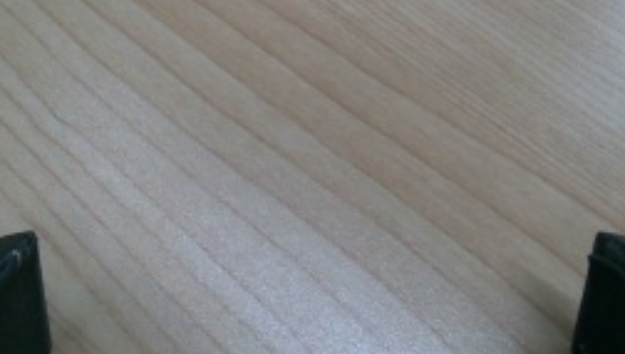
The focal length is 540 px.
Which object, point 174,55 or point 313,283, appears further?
point 174,55

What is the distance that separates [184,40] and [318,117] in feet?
0.127

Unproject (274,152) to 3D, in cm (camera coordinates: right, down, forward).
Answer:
(-0.8, -0.5, 11.6)

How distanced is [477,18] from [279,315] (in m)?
0.091

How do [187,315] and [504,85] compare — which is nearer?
[187,315]

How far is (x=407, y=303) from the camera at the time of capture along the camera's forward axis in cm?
10.1

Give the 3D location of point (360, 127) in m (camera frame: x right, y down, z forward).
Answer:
(0.010, -0.011, 0.121)

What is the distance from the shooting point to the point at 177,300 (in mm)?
97

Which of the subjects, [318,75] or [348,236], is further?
[318,75]

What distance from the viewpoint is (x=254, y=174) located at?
0.113 metres

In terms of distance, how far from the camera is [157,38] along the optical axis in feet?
0.428

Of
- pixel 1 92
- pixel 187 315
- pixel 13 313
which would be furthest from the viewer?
pixel 1 92

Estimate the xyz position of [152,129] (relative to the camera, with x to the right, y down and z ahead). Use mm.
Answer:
(-35, -10, 117)

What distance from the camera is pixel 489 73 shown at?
0.132 metres

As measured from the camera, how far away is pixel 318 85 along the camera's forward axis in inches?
4.98

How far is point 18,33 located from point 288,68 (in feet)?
0.220

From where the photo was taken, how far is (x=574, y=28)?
0.141 meters

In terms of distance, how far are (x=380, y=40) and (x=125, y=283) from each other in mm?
82

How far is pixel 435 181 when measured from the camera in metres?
0.115

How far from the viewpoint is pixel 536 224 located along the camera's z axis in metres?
0.112

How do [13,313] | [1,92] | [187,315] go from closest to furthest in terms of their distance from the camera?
[13,313], [187,315], [1,92]

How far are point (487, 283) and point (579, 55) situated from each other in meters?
0.066

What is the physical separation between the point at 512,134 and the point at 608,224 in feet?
0.087
